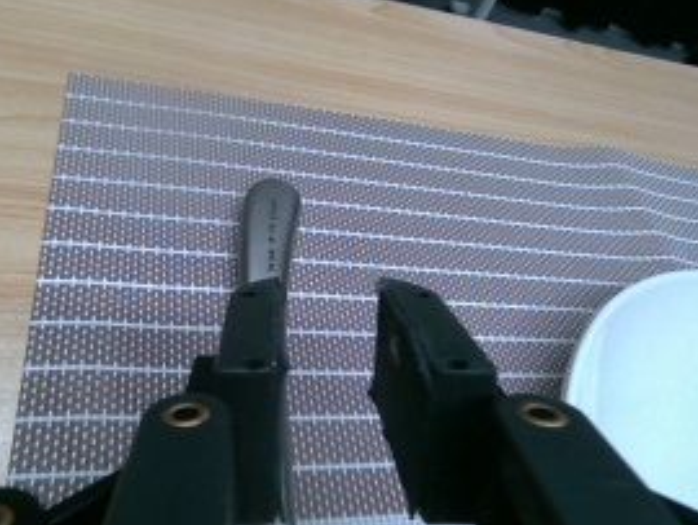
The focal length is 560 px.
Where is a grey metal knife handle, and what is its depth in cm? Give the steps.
Position in the image: (272, 203)
Edge pixels: (244, 230), (293, 234)
Size in the image = √((293 - 244)² + (234 - 230)²) = 49 px
Physical size ≈ 1.5 cm
Depth = focal length × physical size / size in the image = 560 × 1.5 / 49 = 17.1 cm
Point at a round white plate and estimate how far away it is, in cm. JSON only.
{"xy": [694, 373], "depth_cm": 18.0}
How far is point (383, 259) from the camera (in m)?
0.182
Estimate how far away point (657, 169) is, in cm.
26.2
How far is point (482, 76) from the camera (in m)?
0.268
